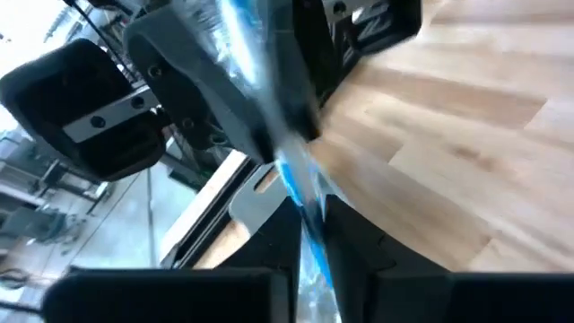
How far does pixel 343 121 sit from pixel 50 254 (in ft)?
17.395

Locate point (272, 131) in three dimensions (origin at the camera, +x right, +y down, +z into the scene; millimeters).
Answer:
(-5, -9, 80)

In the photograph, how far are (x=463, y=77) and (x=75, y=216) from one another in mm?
5620

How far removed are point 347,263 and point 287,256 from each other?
0.020 m

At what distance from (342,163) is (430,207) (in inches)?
5.97

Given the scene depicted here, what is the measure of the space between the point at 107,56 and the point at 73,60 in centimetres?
1.3

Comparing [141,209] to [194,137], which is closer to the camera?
[194,137]

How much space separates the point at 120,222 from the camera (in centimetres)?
381.4

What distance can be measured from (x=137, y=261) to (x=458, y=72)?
3.169 metres

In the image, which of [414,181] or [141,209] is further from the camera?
[141,209]

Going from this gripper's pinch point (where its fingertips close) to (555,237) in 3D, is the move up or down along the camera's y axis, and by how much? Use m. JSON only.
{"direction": "down", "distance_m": 0.038}

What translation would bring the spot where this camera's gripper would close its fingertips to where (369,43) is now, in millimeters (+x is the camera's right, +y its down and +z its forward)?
(33, -83, 45)

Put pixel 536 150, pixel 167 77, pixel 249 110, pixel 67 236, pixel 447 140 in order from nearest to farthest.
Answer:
pixel 249 110
pixel 167 77
pixel 536 150
pixel 447 140
pixel 67 236

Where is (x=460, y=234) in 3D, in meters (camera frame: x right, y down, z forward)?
(0.162, 0.067, 0.272)

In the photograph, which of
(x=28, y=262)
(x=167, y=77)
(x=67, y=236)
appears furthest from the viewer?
(x=67, y=236)

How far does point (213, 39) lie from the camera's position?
0.320 ft

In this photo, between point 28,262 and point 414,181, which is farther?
point 28,262

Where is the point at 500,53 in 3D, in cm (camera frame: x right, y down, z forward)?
(25.2, -13.2, 34.1)

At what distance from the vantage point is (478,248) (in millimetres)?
256

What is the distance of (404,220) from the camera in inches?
12.48

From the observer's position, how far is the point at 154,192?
3.532 metres

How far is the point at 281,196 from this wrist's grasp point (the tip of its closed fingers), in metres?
0.331

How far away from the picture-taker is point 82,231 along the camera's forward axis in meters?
4.604

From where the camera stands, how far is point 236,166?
628mm

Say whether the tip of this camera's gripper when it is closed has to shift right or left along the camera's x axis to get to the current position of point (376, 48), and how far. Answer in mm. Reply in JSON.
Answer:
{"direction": "right", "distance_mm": 36}

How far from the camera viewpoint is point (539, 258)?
0.737ft

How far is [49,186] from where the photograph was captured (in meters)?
4.392
